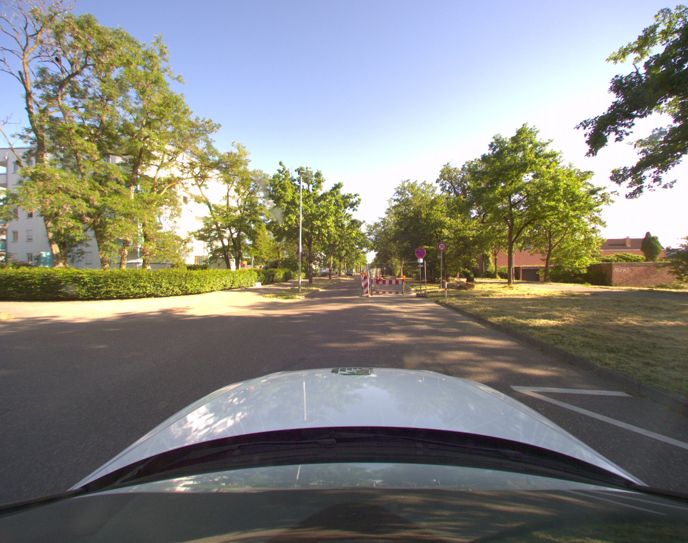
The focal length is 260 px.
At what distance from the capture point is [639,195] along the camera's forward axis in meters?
8.58

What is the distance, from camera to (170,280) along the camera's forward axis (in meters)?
14.5

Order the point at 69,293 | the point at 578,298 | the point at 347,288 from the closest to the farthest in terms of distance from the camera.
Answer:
the point at 578,298 → the point at 69,293 → the point at 347,288

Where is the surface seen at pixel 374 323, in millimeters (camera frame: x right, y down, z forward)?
(753, 1514, 7415)

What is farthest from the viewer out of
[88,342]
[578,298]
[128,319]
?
[578,298]

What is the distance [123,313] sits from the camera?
10.1m

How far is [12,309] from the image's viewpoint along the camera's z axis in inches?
432

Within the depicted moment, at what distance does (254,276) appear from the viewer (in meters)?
23.2

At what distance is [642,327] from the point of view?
18.7ft

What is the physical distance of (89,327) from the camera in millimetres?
7742

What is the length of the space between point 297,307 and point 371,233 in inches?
1677

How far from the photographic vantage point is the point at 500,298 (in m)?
11.9

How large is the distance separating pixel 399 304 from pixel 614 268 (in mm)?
24630

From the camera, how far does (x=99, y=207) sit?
1690 cm

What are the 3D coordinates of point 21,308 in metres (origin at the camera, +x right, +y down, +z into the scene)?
(-14.23, 1.66, 11.18)

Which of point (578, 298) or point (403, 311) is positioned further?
point (578, 298)

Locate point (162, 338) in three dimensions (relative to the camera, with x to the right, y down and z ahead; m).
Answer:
(-4.46, 1.63, 6.15)

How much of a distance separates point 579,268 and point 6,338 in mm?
38338

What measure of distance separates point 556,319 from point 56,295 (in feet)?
69.8

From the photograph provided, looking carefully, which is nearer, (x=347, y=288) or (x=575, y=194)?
(x=575, y=194)

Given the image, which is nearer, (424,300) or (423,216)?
(424,300)

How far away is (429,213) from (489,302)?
1385cm

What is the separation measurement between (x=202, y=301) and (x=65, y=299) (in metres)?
7.42
